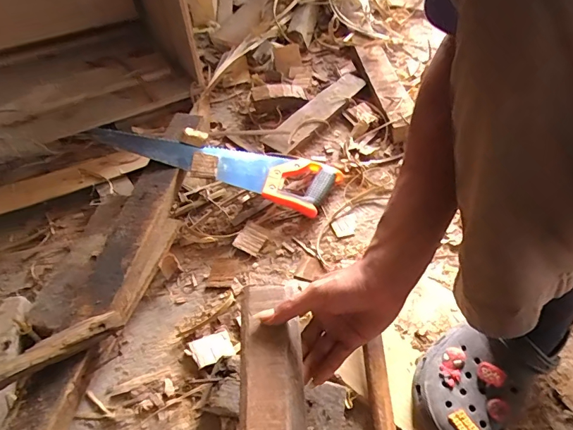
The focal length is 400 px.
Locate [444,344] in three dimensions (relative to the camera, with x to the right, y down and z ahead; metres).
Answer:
(0.190, 0.156, 0.487)

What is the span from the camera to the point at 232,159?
729 millimetres

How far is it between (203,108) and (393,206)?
654 mm

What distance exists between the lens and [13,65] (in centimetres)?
101.2

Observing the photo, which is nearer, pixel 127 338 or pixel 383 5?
pixel 127 338

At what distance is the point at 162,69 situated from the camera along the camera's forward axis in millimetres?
967

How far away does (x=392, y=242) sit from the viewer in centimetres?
38.8

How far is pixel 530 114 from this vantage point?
20.9 centimetres

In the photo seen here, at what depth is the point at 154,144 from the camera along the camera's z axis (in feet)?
2.274

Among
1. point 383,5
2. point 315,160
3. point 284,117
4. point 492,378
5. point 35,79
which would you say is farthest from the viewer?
point 383,5

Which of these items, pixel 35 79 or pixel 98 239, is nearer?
pixel 98 239

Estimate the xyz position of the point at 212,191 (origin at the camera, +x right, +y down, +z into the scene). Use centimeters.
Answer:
(-13.7, -4.4, 75.2)

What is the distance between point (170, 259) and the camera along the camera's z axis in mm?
636

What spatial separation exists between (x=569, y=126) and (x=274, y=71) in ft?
2.852

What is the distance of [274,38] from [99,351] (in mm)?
888

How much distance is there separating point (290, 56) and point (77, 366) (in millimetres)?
848

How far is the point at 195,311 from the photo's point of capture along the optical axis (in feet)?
1.958

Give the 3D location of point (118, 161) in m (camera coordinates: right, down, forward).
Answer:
(-0.330, -0.106, 0.793)

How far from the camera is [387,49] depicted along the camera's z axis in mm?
1084

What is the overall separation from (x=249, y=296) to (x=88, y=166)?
541 mm

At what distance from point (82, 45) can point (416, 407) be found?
3.711ft

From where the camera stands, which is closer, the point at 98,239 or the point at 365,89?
the point at 98,239

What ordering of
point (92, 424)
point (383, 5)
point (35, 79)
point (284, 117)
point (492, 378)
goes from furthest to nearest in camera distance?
1. point (383, 5)
2. point (35, 79)
3. point (284, 117)
4. point (92, 424)
5. point (492, 378)
